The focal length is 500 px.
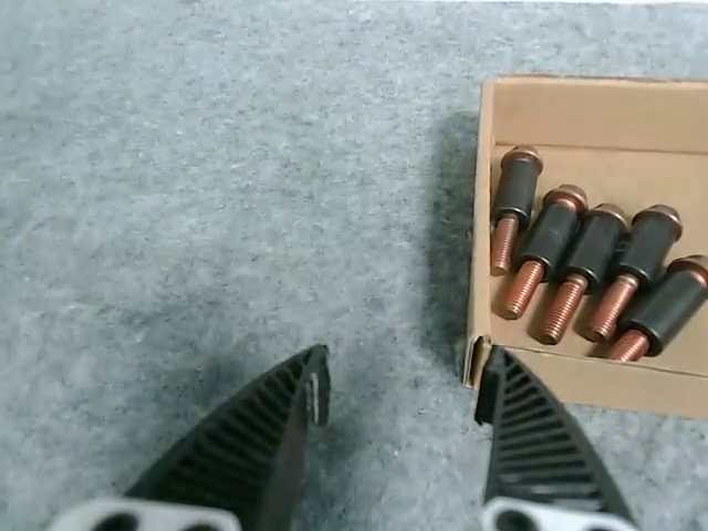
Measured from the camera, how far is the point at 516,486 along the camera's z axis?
0.263ft

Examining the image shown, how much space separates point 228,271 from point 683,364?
0.20 meters

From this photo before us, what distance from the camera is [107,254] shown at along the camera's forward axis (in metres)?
0.25

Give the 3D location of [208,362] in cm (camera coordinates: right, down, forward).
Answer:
(-6.7, 4.1, 21.1)

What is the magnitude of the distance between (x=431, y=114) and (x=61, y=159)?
228 mm

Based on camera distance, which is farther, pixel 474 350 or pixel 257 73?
pixel 257 73

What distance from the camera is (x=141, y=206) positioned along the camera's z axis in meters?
0.27

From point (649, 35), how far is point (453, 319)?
0.918 feet

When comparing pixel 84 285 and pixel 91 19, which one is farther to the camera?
pixel 91 19

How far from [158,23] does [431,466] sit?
0.40m

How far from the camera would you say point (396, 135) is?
29.9 cm

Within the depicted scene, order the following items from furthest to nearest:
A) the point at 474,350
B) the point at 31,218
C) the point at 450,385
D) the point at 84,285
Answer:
the point at 31,218 → the point at 84,285 → the point at 450,385 → the point at 474,350

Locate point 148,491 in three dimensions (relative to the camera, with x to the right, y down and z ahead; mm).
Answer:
(-34, 35, 77)

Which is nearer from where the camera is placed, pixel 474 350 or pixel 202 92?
pixel 474 350

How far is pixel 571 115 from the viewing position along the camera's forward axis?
264 millimetres

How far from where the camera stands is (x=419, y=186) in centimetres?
27.0

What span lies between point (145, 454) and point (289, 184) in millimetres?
151

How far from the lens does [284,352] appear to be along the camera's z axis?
0.21 m

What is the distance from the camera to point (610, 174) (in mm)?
265

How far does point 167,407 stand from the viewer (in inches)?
7.87

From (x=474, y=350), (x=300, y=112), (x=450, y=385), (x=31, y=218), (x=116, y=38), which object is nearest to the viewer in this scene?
(x=474, y=350)

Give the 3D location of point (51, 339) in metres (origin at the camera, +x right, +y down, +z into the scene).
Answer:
(-0.141, 0.033, 0.224)

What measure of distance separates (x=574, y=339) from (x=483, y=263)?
58 millimetres
